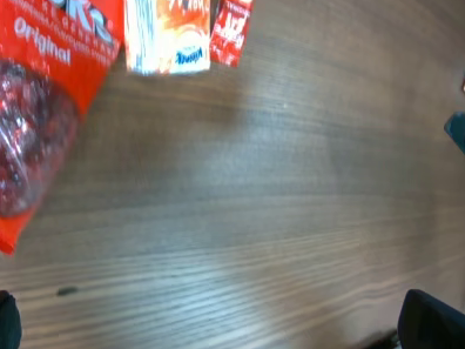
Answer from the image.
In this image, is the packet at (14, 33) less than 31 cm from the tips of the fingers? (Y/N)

Y

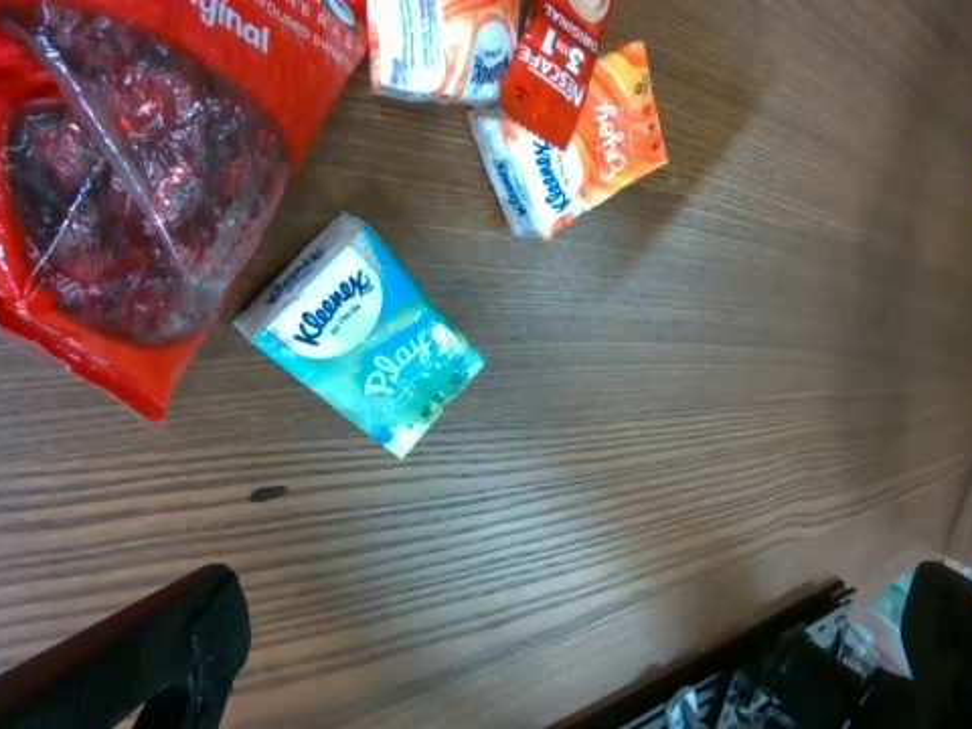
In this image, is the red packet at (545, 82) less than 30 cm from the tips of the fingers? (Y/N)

Y

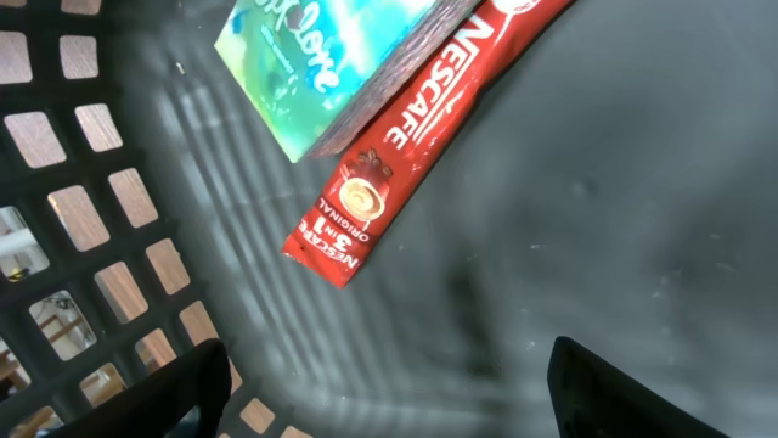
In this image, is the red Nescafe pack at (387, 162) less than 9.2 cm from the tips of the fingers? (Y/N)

Y

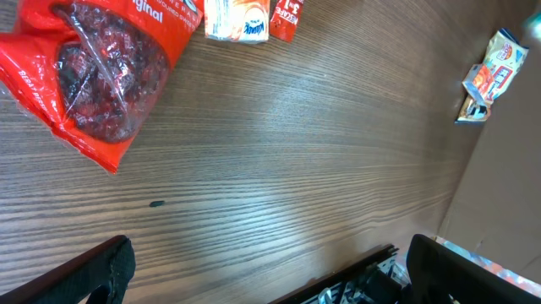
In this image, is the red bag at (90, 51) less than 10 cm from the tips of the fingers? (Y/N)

N

